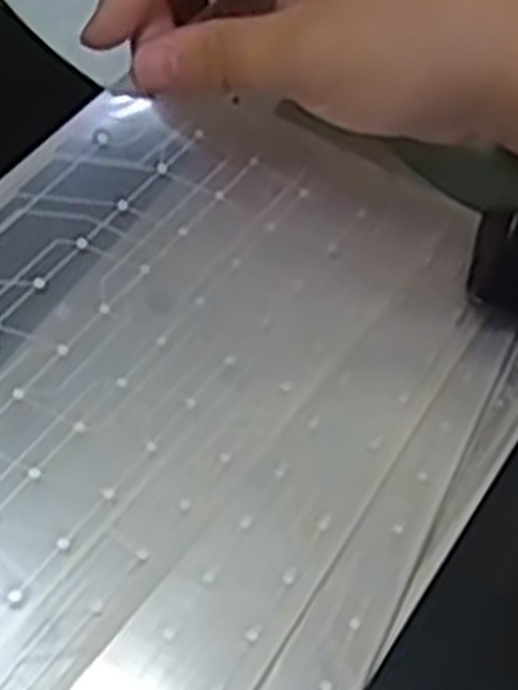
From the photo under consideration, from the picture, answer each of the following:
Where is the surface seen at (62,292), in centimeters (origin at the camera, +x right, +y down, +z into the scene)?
(-5.8, -1.6, 35.3)

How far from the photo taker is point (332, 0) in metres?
0.35

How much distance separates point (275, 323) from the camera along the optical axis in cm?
37.1

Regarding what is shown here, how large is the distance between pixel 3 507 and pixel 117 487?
0.103 ft

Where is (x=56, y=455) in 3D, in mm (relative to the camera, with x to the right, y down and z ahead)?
(-56, 30, 335)

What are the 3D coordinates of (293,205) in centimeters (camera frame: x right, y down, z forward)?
(1.1, -4.6, 39.4)

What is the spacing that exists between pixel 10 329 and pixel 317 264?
103mm

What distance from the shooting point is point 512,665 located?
0.32 metres

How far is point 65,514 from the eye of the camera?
32.8 cm

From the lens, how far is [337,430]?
0.36 metres

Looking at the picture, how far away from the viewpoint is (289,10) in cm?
35.1

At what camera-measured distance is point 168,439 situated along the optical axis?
0.34m

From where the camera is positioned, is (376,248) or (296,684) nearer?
(296,684)

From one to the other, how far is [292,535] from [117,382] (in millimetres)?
66

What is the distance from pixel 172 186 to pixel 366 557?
12.8 centimetres

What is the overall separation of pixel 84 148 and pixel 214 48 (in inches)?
1.98

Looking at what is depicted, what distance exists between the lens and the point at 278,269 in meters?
0.38

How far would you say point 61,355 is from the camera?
1.136 ft

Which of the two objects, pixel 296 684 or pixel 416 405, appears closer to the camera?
pixel 296 684

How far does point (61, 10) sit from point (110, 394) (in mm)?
173
